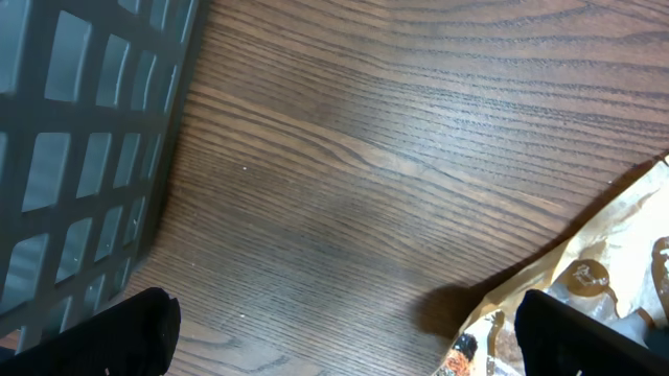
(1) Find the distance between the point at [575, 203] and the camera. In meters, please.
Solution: The point at [575, 203] sits about 0.218 m away.
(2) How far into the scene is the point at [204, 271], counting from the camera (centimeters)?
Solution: It's about 23.9 cm away.
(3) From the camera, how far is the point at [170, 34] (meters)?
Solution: 0.161 m or so.
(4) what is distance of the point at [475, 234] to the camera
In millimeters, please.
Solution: 225 mm.
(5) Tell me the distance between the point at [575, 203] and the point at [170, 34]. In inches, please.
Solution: Close to 10.0 in.
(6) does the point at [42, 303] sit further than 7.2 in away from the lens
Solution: Nope.
